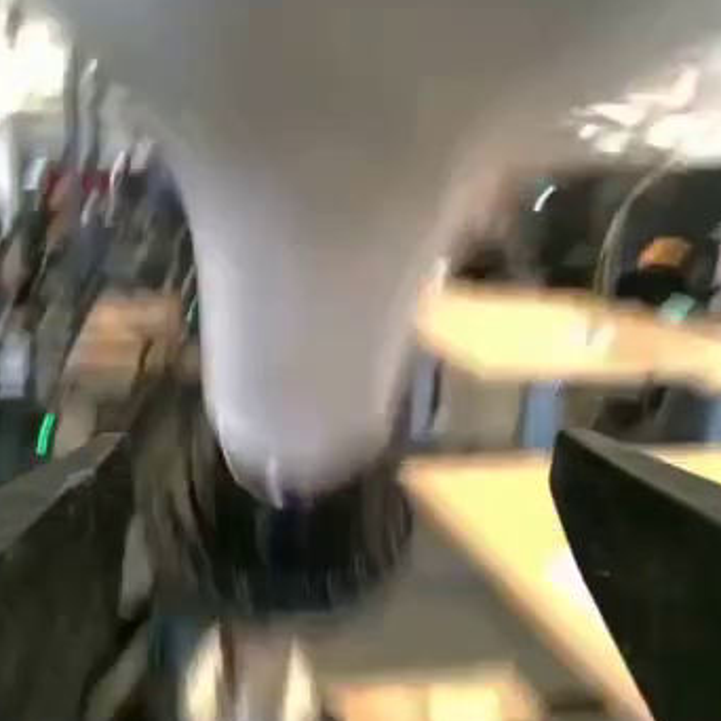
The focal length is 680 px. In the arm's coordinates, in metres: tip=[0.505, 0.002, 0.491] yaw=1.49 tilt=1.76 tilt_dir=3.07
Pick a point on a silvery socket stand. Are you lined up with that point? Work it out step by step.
Silvery socket stand: pixel (247, 690)
Spot straight below the gripper: below the image
Offset right in the image ≈ -0.017 m
Offset up in the image ≈ 0.065 m
Image right, in the arm's axes = (cos(yaw), sin(yaw)) = (cos(1.49), sin(1.49)) = (0.081, 0.997)
Image up, in the arm's axes = (-sin(yaw), cos(yaw)) = (-0.997, 0.081)
Move = offset right × image right + offset up × image up = -0.017 × (0.081, 0.997) + 0.065 × (-0.997, 0.081) = (-0.066, -0.012) m
New position = tip + move = (0.505, 0.002) + (-0.066, -0.012) = (0.439, -0.010) m
Length of the move = √((-0.066)² + (-0.012)²) = 0.067 m
Lined up (within 0.02 m)? 0.067 ≥ 0.02, so no
